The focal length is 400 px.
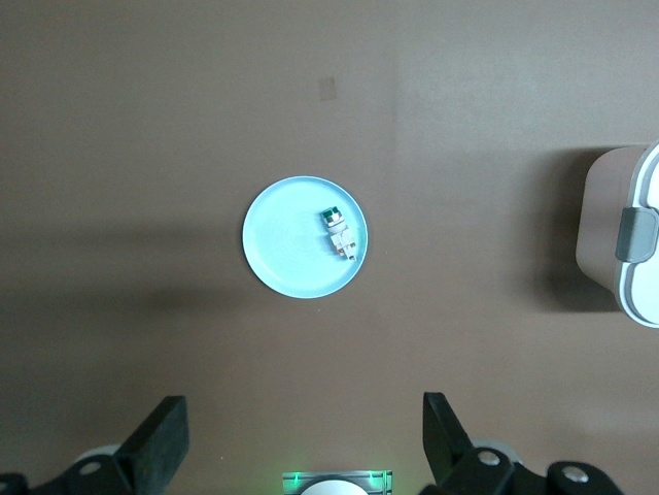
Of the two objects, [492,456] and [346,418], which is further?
[346,418]

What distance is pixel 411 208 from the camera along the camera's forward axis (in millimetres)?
597

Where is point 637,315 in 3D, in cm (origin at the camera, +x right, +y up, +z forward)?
(36.9, -7.7, 47.8)

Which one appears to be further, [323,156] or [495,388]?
[495,388]

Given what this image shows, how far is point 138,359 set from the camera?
65.1cm

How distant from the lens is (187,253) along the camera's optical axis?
0.610 meters

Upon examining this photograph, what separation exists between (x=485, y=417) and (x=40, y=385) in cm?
75.5

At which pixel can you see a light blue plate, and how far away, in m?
(283, 241), 0.603 m

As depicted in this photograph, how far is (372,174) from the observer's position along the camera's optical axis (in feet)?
1.917

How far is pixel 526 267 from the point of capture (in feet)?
2.036

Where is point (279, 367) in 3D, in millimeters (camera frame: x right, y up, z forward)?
(-88, -191, 657)

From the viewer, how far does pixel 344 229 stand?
1.885 ft

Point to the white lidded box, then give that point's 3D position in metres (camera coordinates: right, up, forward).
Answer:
(630, 185), at (0.344, 0.077, 0.457)

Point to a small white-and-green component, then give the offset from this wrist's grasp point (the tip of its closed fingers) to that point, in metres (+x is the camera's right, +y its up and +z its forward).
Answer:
(341, 235), offset (0.022, 0.085, 0.407)

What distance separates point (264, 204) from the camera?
58.7 centimetres

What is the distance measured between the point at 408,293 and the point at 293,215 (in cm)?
21.6

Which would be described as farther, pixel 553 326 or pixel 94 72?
pixel 553 326

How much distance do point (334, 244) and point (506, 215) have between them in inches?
10.38

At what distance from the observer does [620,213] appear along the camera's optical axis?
1.573 feet

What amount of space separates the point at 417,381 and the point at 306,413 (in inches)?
7.73
